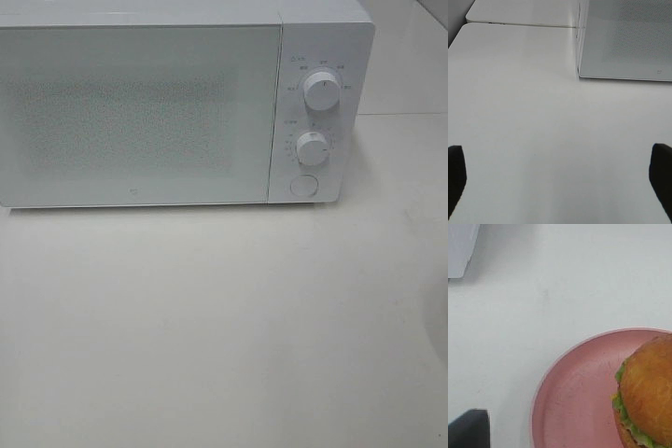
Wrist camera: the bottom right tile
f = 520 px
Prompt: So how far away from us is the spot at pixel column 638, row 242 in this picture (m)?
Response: 0.607

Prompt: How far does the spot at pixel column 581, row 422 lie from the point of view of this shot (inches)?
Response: 16.3

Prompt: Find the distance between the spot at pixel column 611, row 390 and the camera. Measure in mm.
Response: 434

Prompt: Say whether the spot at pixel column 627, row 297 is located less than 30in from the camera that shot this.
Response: Yes

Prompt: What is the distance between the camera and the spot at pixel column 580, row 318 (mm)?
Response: 524

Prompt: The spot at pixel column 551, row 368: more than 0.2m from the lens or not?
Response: Yes

